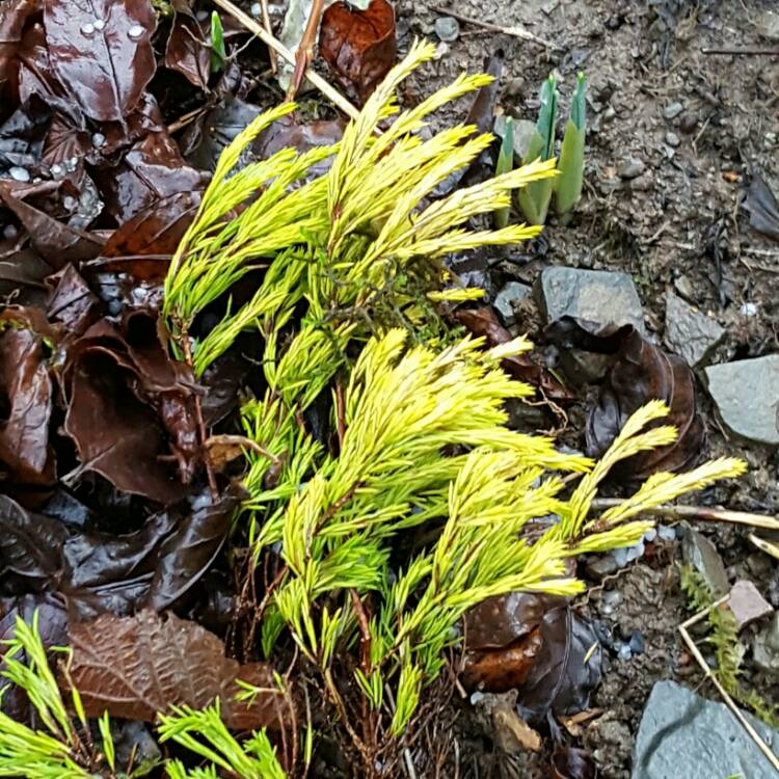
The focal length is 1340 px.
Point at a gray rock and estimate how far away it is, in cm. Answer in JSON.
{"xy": [589, 296], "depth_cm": 52.4}
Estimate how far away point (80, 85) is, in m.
0.485
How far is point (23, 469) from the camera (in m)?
0.416
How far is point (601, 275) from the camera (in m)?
0.531
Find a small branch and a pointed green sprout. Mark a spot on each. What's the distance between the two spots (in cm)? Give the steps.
Small branch: pixel (199, 423), depth ≈ 42.2 cm
Pointed green sprout: pixel (543, 152), depth ≈ 51.9 cm
Gap in the image plane ≈ 15.8 cm
Depth gap = 51.9 − 42.2 = 9.7 cm
Total distance = √(gap in the image plane² + depth gap²) = √(15.8² + 9.7²) = 18.5 cm
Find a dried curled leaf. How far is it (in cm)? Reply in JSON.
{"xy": [164, 670], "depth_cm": 39.2}
